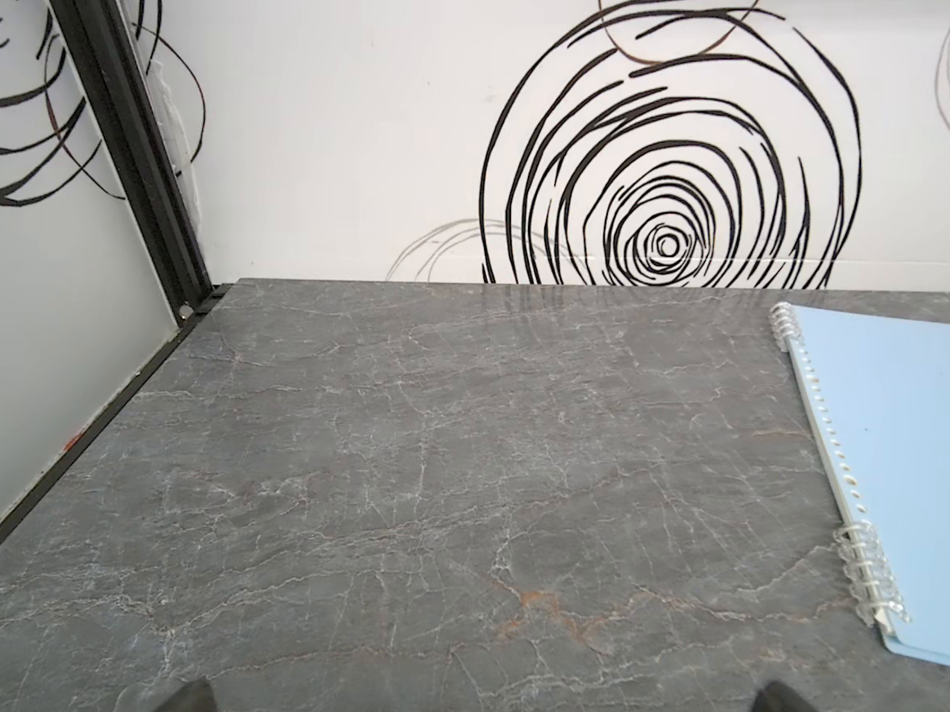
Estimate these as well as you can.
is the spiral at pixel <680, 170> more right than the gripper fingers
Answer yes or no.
Yes

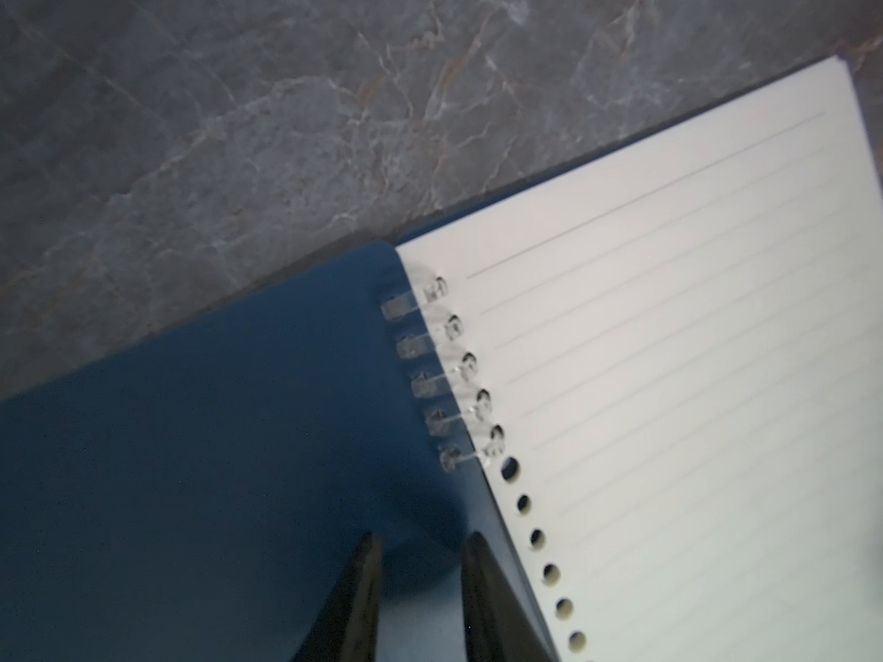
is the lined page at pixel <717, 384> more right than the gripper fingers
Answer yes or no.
Yes

